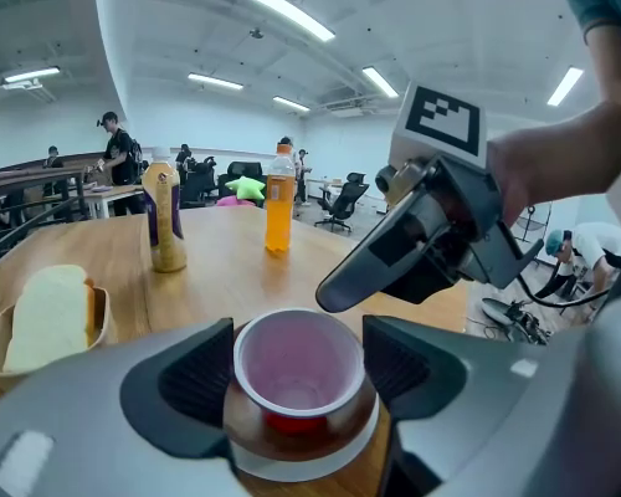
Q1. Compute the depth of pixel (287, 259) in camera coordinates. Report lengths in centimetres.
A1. 40.8cm, roughly.

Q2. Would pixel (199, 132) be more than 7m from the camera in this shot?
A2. no

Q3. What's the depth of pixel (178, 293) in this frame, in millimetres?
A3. Somewhere near 246mm.

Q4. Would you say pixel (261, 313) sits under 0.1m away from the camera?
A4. no

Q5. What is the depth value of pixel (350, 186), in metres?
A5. Maybe 2.760m.

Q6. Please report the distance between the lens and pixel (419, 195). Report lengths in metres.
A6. Pixel (419, 195) sits about 0.107m away.

